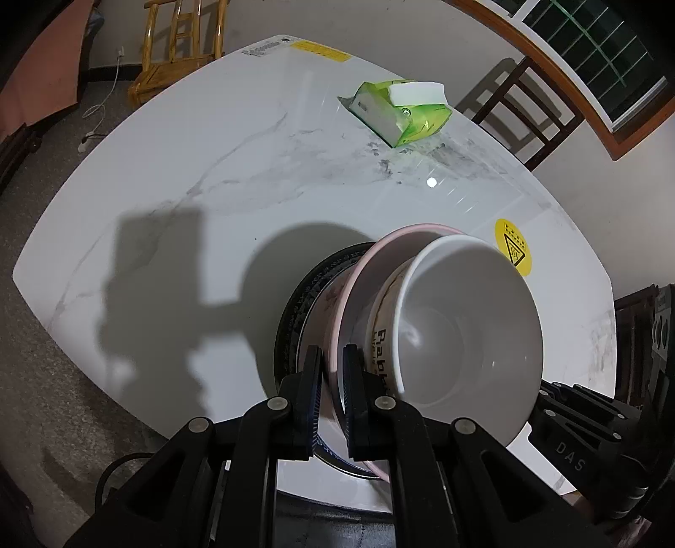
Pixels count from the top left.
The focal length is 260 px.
Operator: How far is the spot at x=510, y=201 from where the picture was taken? Use cm. No need to be exact. Spell it out.
Robot: thirty-eight centimetres
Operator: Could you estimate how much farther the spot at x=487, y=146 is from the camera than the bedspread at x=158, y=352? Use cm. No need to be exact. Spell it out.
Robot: bedspread not visible
